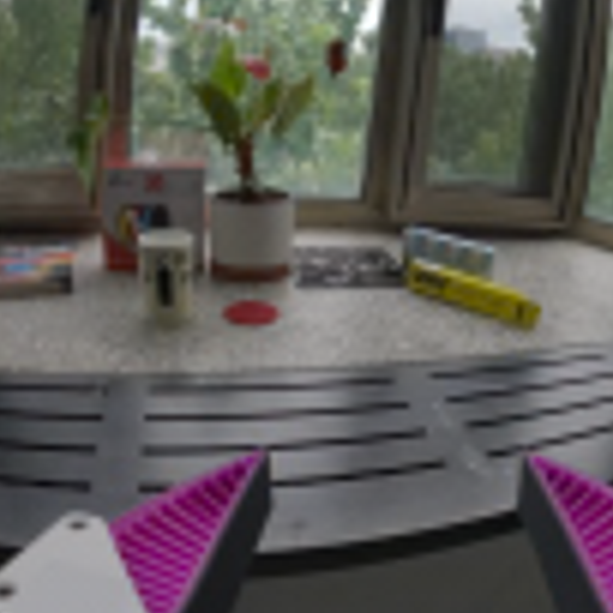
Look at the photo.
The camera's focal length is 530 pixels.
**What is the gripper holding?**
The gripper isn't holding anything.

**Looking at this photo, is pixel [39, 441] farther from the camera than the small cup at [171, 273]? Answer yes or no.**
No

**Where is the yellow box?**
On a speckled window sill.

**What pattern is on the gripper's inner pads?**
Ridged magenta stripes.

**Could you check which is nearer to the camera, pixel [435, 69] or pixel [213, 375]?**
Pixel [213, 375] is the nearer one.

**If you measured from the camera, would the spot at [249, 183] or pixel [171, 459] be closer?**
Looks like pixel [171, 459].

